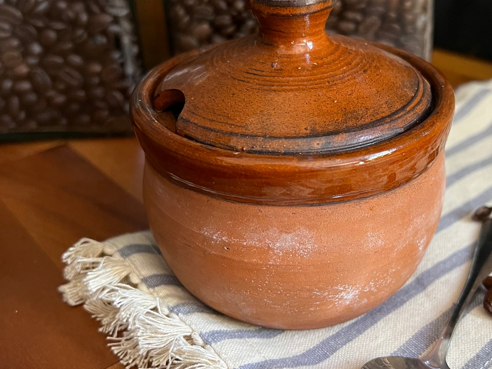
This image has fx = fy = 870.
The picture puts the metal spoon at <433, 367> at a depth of 294 millimetres.
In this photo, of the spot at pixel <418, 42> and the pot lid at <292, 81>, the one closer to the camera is the pot lid at <292, 81>.
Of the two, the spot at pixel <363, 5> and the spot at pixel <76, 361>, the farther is the spot at pixel <363, 5>.
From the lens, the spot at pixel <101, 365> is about 308 millimetres away.
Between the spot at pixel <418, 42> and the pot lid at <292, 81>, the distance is 172 millimetres.
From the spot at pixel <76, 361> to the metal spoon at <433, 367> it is 125 millimetres.
